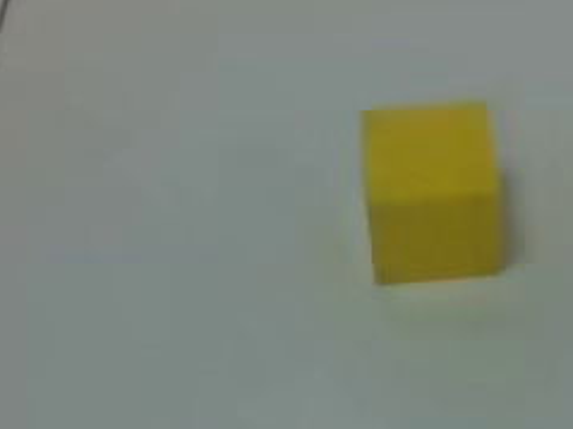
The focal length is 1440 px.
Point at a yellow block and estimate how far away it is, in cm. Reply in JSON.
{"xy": [432, 173], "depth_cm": 40.9}
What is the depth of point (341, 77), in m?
0.484
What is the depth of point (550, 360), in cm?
40.5
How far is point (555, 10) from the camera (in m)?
0.498
